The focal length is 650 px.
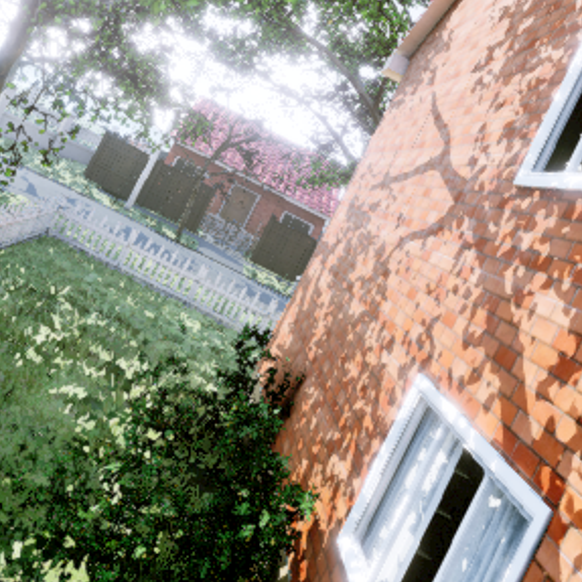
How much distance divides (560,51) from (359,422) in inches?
142

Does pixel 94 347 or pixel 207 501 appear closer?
pixel 207 501

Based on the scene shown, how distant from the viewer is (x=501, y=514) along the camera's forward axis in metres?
3.92

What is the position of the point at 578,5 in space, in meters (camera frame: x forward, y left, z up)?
(5.29, -2.47, 2.46)

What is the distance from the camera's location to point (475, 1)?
339 inches

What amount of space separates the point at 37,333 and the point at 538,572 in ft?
26.6

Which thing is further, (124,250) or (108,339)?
(124,250)

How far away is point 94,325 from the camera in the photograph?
1094 cm

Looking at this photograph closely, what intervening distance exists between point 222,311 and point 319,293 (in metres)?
9.44

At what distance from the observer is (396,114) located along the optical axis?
1021 centimetres

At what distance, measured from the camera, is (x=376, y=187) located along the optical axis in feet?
30.6

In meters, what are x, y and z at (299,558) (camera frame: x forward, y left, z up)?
(6.08, -0.05, -2.15)

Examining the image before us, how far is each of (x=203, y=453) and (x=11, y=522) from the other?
357cm

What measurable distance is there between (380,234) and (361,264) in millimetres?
458

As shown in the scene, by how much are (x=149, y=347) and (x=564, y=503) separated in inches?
371

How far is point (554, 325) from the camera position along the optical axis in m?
3.85

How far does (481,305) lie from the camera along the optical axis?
15.7 ft

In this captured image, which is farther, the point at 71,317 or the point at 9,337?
the point at 71,317

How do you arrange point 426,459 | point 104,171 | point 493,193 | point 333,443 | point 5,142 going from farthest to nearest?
point 104,171
point 5,142
point 333,443
point 493,193
point 426,459

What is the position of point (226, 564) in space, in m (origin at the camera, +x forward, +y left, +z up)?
(5.13, 0.48, -1.87)

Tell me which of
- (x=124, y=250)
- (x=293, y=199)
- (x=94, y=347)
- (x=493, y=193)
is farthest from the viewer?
(x=293, y=199)

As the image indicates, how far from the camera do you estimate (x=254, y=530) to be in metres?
5.49

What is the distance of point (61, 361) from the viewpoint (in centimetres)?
926
